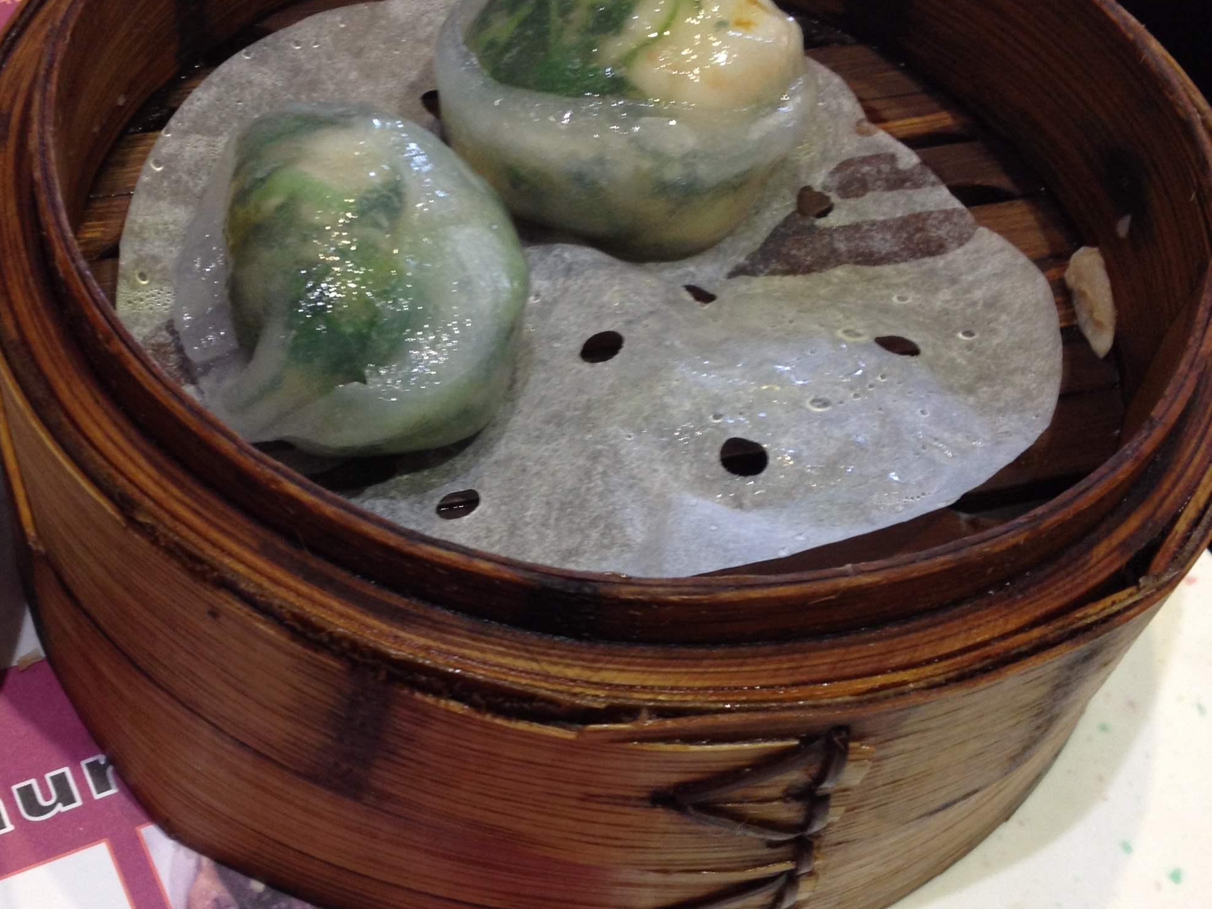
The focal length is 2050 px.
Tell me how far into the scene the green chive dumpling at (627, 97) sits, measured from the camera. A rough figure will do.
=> around 11 inches
